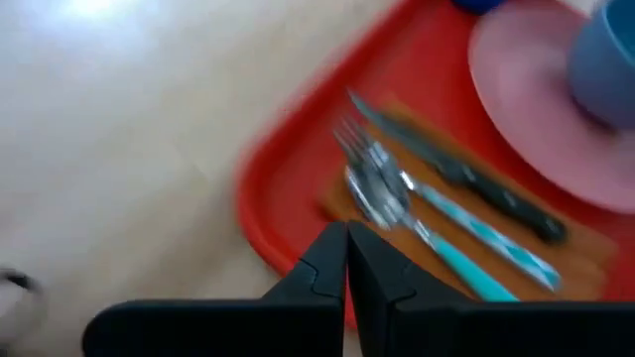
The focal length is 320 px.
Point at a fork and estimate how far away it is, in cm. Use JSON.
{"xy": [534, 267], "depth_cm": 25.4}
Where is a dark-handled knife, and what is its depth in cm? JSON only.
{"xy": [454, 170], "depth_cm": 27.8}
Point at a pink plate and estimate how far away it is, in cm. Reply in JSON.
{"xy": [580, 155], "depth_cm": 32.0}
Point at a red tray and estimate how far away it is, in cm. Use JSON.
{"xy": [404, 64], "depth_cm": 34.4}
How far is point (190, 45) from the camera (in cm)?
30.8
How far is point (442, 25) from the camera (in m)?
0.381
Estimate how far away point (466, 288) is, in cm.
24.5
